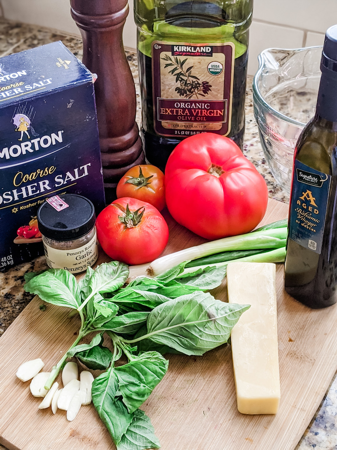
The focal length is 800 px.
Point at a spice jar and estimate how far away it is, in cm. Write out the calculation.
Location: (68, 233)
Endpoints: (61, 195), (76, 272)
Size in pixels = √((76 - 61)² + (272 - 195)²) = 78 px
Physical size ≈ 6.3 cm
Distance from the camera = focal length · physical size / size in pixels = 800 · 6.3 / 78 = 64.6 cm
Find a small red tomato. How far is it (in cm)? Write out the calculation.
Location: (132, 231)
Endpoints: (98, 216), (165, 244)
Size in pixels = √((165 - 98)² + (244 - 216)²) = 73 px
Physical size ≈ 6.1 cm
Distance from the camera = focal length · physical size / size in pixels = 800 · 6.1 / 73 = 66.8 cm
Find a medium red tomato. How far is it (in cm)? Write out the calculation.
Location: (214, 187)
Endpoints: (176, 146), (252, 229)
Size in pixels = √((252 - 176)² + (229 - 146)²) = 113 px
Physical size ≈ 9.6 cm
Distance from the camera = focal length · physical size / size in pixels = 800 · 9.6 / 113 = 68.0 cm
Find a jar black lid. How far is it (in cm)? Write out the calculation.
Location: (67, 219)
Endpoints: (38, 226), (94, 211)
Size in pixels = √((94 - 38)² + (226 - 211)²) = 58 px
Physical size ≈ 4.6 cm
Distance from the camera = focal length · physical size / size in pixels = 800 · 4.6 / 58 = 63.4 cm
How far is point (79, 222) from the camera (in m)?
0.636
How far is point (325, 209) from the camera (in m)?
0.584
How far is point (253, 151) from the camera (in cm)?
80.6
